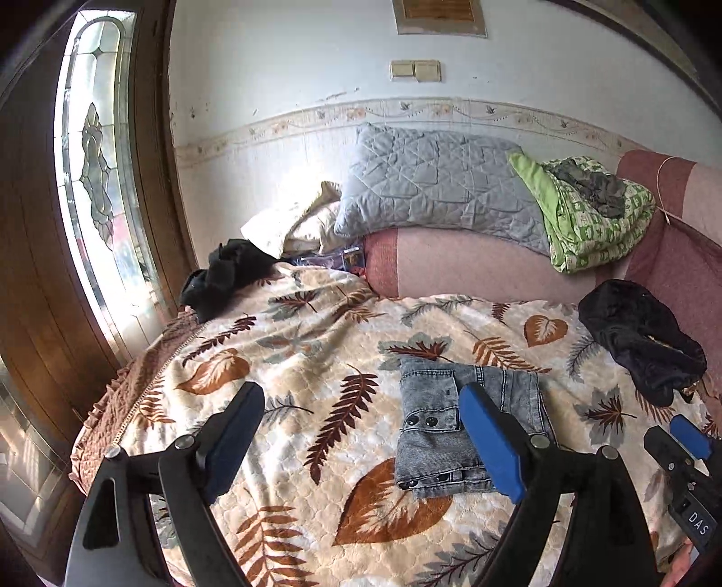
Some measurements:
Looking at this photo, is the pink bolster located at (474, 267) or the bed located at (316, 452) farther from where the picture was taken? The pink bolster
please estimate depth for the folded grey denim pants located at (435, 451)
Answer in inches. 11.2 in
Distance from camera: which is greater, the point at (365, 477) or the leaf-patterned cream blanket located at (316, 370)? The leaf-patterned cream blanket located at (316, 370)
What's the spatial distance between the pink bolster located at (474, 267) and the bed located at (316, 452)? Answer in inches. 23.6 in
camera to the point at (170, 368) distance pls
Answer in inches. 19.4 in
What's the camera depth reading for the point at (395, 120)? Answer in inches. 31.3 in
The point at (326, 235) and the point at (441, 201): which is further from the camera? The point at (326, 235)
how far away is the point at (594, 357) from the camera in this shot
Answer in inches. 17.3 in
